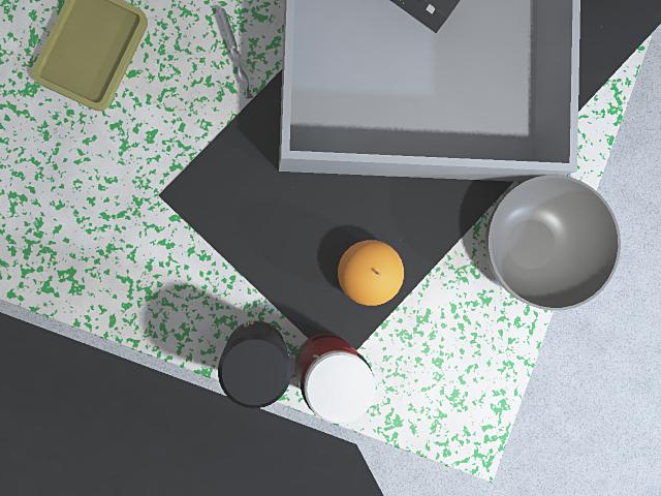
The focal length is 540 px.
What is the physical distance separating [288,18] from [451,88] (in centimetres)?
20.8

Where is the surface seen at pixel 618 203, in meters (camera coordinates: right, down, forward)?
(0.664, -0.104, 1.306)

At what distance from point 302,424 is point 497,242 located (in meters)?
0.739

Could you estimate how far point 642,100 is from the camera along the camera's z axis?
132.1cm

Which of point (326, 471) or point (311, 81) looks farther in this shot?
point (326, 471)

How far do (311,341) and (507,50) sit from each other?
1.315 ft

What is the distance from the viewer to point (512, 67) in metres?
0.638

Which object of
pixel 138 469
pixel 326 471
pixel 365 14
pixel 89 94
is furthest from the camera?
pixel 326 471

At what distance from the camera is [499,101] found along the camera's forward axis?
635mm

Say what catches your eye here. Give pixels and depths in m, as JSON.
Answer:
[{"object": "bowl", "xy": [553, 243], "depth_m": 0.638}, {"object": "jar", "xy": [334, 378], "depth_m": 0.485}, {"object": "tray", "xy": [90, 50], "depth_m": 0.578}]

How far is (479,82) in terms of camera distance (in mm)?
632

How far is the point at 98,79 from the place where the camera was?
57.8 cm

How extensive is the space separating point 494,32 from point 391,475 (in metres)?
0.957

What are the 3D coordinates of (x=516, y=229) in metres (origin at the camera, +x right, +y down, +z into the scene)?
(0.211, -0.021, 0.633)

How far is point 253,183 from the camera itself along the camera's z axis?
0.599 m

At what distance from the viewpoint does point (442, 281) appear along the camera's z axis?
2.048 feet

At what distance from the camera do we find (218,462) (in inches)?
31.38
